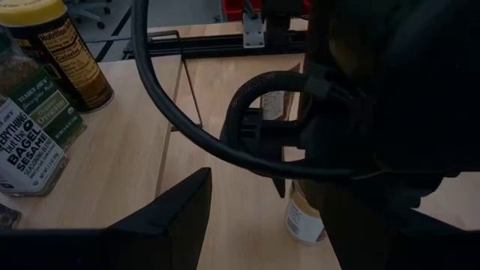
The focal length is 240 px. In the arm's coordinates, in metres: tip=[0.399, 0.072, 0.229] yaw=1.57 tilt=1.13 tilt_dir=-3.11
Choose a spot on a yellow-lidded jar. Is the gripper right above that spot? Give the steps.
Yellow-lidded jar: at (35, 19)
Spot straight below the gripper: (264, 247)
Gap right in the image ≈ -0.177 m
Gap up in the image ≈ 0.142 m
Image right, in the arm's axes = (cos(yaw), sin(yaw)) = (cos(1.57), sin(1.57)) = (0.001, 1.000)
Image up, in the arm's axes = (-sin(yaw), cos(yaw)) = (-1.000, 0.001)
Move = gap right × image right + gap up × image up = -0.177 × (0.001, 1.000) + 0.142 × (-1.000, 0.001) = (-0.142, -0.177) m
Goal = tip + move = (0.399, 0.072) + (-0.142, -0.177) = (0.257, -0.105) m
Length of the move = √((-0.142)² + (-0.177)²) = 0.227 m
Lined up (within 0.02 m)? 0.227 ≥ 0.02, so no
